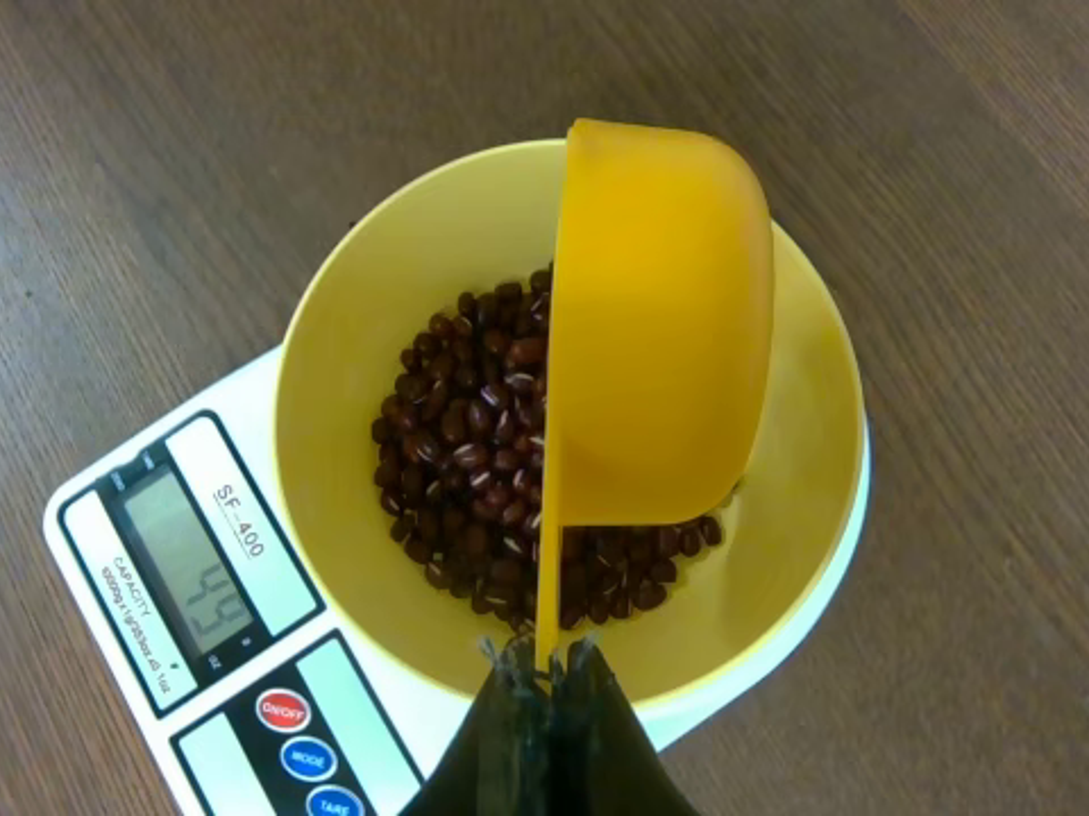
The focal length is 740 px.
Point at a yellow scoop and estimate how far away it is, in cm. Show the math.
Position in the image: (661, 318)
Edge pixels: (547, 393), (762, 408)
Size in pixels = √((762 - 547)² + (408 - 393)²) = 216 px
Physical size ≈ 3.4 cm
Depth = focal length × physical size / size in pixels = 740 × 3.4 / 216 = 11.6 cm
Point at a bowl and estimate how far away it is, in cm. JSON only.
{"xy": [330, 341], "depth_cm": 16.2}
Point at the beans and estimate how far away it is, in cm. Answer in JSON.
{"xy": [466, 465], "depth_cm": 17.6}
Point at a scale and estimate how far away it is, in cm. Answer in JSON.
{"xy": [180, 567], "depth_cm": 20.5}
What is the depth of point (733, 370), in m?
0.113
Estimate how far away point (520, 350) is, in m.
0.181
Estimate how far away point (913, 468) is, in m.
0.233
